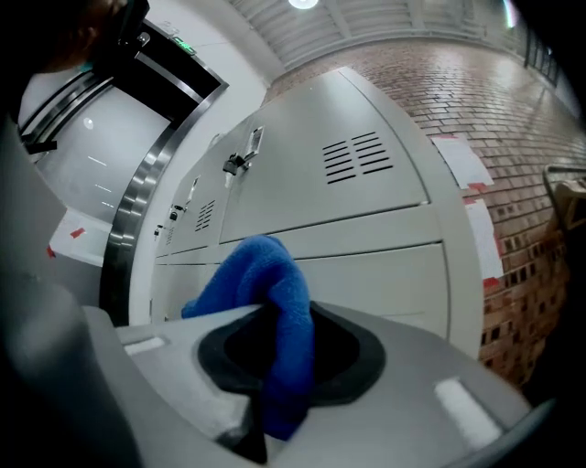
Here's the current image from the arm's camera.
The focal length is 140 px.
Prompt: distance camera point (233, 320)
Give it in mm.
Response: Approx. 64 millimeters

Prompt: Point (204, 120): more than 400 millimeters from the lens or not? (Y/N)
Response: Y

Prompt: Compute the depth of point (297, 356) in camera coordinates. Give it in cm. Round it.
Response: Approx. 7 centimeters

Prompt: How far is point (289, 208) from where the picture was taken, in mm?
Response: Approx. 155 millimeters

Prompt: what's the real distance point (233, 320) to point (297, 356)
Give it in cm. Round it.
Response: Approx. 5 centimeters

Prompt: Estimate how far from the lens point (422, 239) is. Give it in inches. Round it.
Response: Approx. 3 inches

